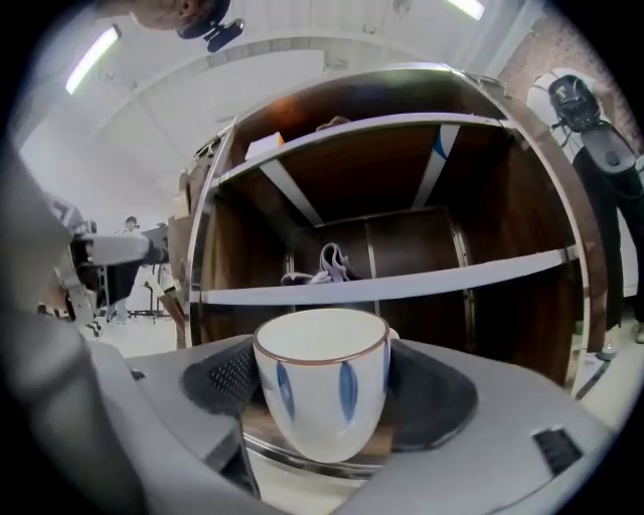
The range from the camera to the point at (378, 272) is 22 inches.
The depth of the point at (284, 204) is 19 inches.
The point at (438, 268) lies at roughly 20 inches from the camera.
